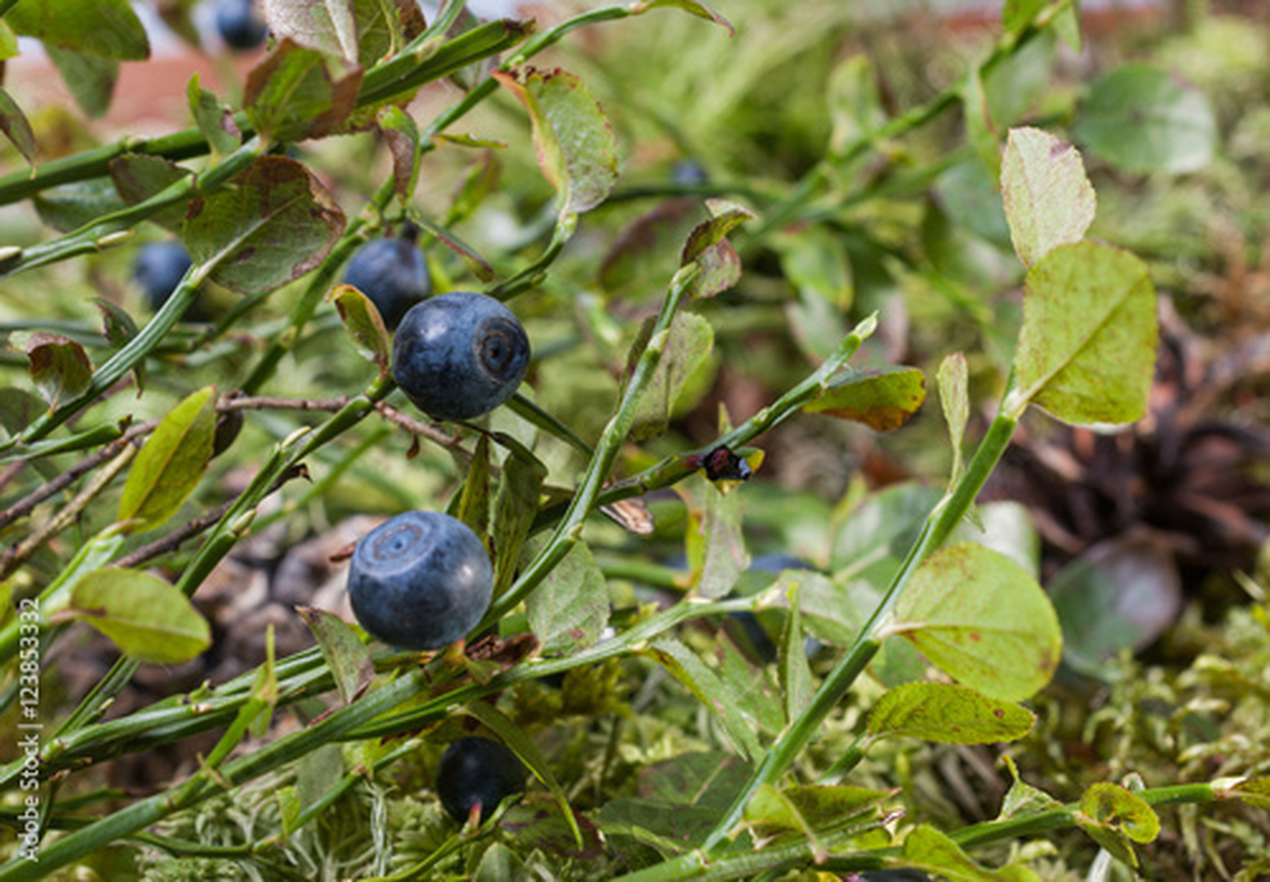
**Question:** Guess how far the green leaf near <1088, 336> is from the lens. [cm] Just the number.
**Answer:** 8.0

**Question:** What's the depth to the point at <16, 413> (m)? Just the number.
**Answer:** 0.101

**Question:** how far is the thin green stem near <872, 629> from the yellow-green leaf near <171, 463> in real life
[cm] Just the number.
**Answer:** 4.0

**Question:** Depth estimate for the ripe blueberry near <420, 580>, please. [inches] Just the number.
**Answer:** 3.2

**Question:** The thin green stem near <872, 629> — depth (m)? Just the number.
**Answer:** 0.085

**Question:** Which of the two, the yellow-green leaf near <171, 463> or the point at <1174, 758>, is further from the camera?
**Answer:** point at <1174, 758>

